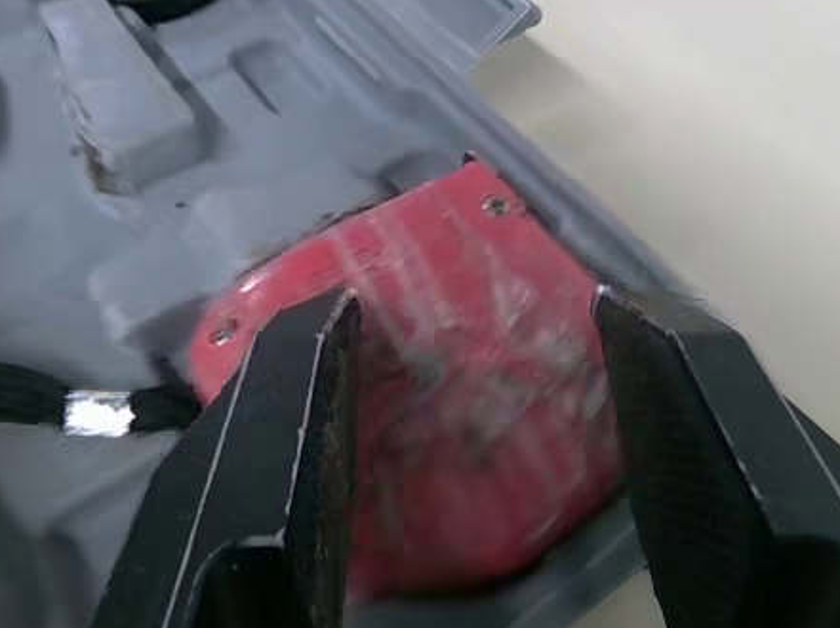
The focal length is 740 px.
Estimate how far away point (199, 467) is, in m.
0.063
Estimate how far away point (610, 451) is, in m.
0.096
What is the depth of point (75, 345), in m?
0.114
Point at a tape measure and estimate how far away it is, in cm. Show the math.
Position in the image: (452, 366)
Edges: (315, 234), (557, 540)
Size in the image = √((557 − 315)² + (540 − 234)²) = 390 px
Actual size ≈ 5.6 cm
Depth = focal length × actual size / size in the image = 740 × 5.6 / 390 = 10.6 cm
